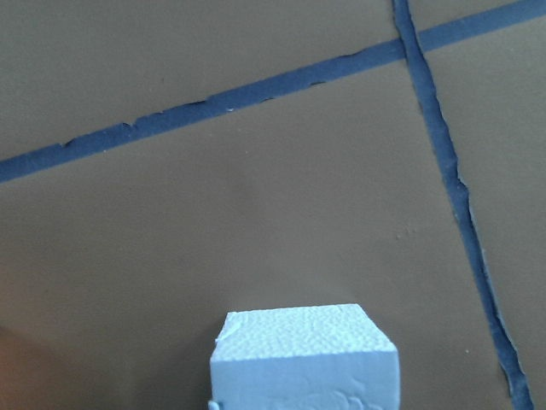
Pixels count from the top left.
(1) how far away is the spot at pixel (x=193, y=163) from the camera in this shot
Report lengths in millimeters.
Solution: 181mm
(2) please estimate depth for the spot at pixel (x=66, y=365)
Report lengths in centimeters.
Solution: 18.3cm
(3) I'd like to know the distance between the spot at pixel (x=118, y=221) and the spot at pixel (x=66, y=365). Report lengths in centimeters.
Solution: 7.1cm
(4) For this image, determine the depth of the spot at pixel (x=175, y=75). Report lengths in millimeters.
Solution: 181mm
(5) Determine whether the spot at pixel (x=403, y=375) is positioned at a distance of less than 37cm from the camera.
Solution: yes
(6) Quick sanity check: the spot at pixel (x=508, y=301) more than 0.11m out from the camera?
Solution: yes
